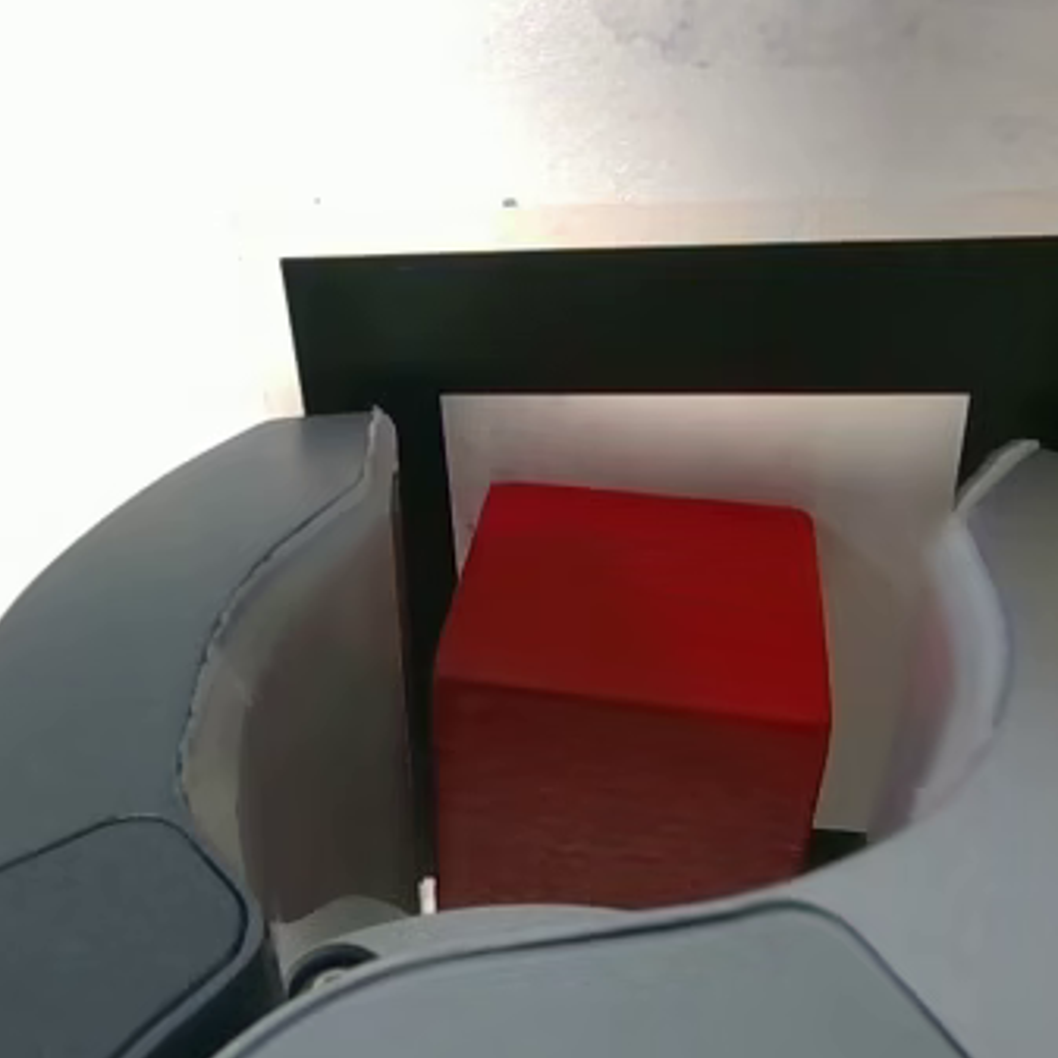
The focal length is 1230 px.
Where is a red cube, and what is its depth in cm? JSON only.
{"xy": [629, 692], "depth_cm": 12.5}
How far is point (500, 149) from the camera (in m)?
0.135
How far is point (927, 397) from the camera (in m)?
0.139
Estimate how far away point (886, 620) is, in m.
0.156
